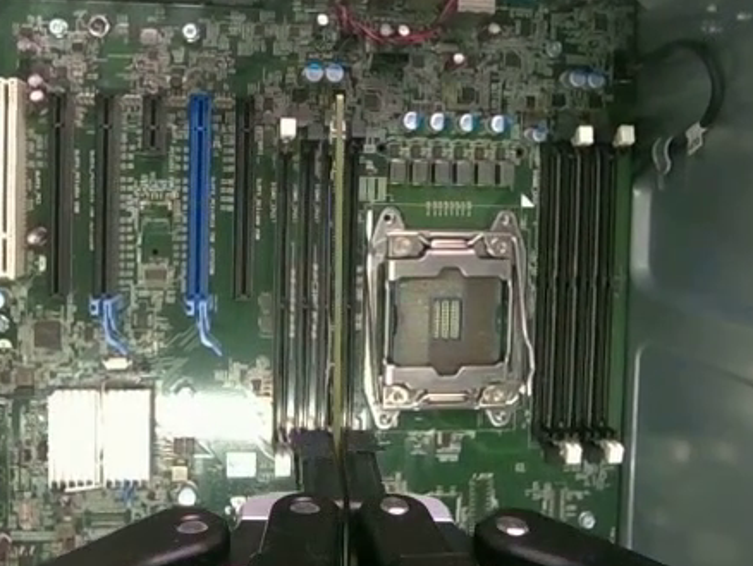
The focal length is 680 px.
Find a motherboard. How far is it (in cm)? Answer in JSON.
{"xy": [238, 227], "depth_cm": 30.7}
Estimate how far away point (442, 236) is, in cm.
31.5
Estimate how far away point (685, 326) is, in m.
0.29
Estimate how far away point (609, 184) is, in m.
0.32
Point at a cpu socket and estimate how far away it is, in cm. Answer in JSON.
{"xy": [447, 320], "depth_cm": 31.7}
